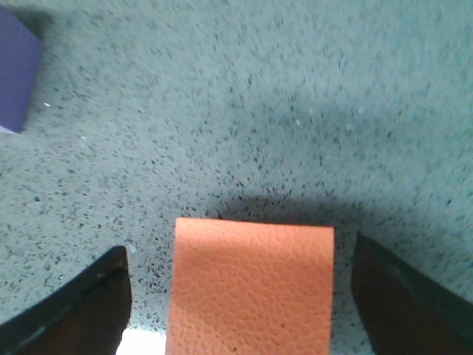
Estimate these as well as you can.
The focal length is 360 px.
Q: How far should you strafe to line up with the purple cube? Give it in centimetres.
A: left 12.4 centimeters
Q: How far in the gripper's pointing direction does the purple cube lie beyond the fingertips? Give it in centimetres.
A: 11.7 centimeters
